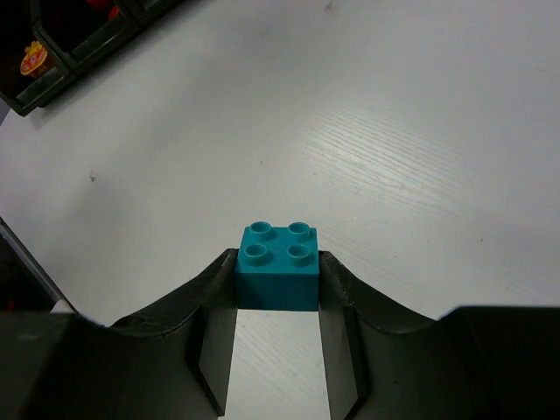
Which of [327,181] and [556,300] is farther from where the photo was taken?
[327,181]

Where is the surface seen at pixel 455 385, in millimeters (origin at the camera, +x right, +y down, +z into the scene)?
(20, 19, 37)

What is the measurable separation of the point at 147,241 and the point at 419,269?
0.932 feet

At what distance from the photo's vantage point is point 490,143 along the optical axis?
26.4 centimetres

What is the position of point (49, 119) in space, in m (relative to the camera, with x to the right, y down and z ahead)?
(-0.352, -0.138, 0.527)

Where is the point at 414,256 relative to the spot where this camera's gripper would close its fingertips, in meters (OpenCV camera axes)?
(0.108, 0.017, 0.120)

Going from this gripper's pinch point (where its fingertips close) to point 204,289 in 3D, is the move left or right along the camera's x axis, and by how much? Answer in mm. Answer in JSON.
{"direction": "left", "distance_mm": 21}

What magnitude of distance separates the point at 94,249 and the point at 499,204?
0.43 meters

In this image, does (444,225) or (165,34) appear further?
(165,34)

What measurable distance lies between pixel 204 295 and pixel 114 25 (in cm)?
47.4

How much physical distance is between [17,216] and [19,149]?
11.5 centimetres

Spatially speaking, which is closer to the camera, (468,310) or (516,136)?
(468,310)

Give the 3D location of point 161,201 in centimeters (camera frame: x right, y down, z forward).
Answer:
(-13.1, -0.8, 39.2)

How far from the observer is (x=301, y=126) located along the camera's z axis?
13.31 inches

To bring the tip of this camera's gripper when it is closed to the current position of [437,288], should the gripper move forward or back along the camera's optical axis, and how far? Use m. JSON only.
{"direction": "forward", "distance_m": 0.108}

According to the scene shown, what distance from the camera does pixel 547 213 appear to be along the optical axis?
0.24 metres

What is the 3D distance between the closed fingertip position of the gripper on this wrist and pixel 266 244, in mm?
12

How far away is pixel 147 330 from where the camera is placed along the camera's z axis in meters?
0.06

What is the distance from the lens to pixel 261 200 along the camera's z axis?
33.8 cm

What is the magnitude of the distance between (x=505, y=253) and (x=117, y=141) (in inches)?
17.31

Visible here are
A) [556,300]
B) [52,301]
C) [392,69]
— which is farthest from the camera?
[52,301]

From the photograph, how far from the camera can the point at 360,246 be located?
28.8cm

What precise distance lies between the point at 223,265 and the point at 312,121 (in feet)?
0.80

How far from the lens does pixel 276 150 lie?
34.3 centimetres

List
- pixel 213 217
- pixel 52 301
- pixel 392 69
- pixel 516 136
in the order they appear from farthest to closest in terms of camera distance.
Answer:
pixel 52 301
pixel 213 217
pixel 392 69
pixel 516 136

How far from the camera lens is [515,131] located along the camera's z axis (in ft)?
0.85

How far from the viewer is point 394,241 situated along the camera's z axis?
27.8cm
